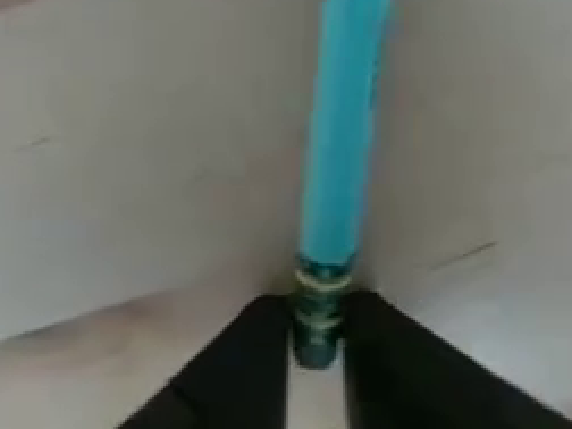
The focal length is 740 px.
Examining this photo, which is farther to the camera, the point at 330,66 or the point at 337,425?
the point at 337,425

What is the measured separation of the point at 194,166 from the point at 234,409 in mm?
31

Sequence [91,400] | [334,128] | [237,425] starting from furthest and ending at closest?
[91,400] > [334,128] > [237,425]

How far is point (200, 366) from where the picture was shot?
0.08 m

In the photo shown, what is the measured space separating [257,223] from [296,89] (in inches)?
0.74

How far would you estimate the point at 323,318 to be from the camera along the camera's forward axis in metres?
0.10

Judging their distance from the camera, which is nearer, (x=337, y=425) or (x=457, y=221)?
(x=457, y=221)

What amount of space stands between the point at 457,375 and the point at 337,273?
25 mm

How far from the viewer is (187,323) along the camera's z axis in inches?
4.02

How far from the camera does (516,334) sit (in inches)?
4.07

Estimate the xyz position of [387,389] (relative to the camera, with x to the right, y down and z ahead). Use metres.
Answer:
(0.011, 0.019, 0.082)

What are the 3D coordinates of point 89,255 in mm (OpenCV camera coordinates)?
(-26, 5, 94)

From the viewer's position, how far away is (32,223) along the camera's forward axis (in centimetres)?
9.1

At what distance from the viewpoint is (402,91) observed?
8.6cm

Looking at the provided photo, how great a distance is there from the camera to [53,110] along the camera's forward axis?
8.3 centimetres

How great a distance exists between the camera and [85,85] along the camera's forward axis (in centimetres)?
8.2

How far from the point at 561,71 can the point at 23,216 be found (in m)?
0.07

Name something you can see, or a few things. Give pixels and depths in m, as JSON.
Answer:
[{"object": "teal pen", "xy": [348, 37], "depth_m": 0.081}]
